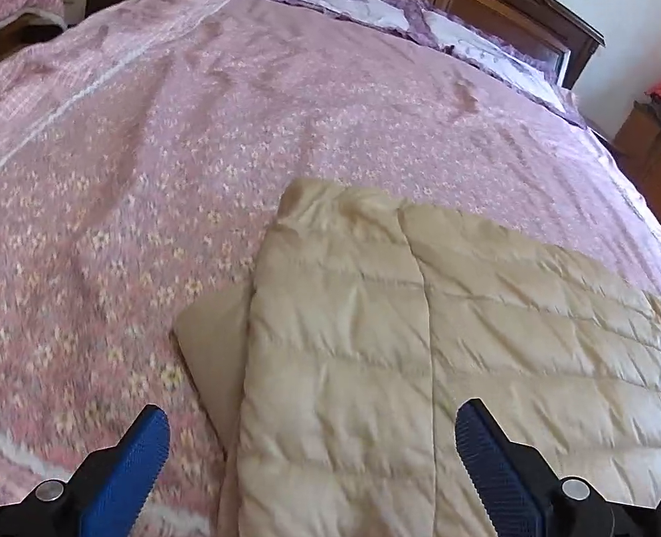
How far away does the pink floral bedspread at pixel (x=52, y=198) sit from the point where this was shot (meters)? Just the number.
0.253
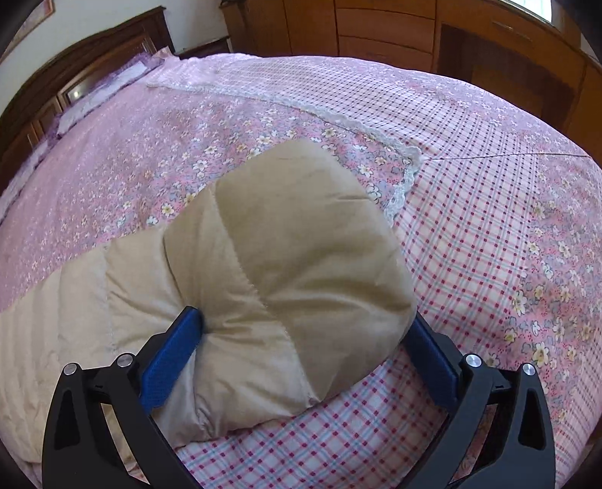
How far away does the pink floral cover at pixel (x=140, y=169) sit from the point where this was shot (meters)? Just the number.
0.173
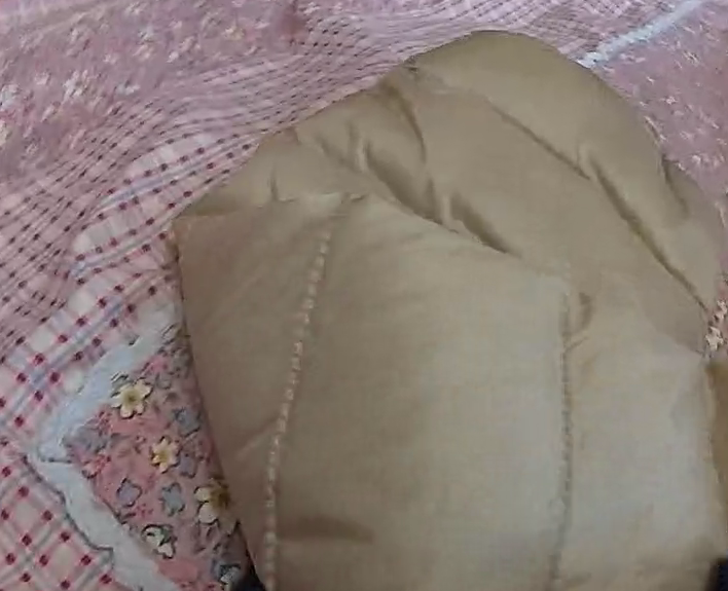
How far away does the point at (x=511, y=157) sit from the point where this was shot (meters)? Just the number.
0.153
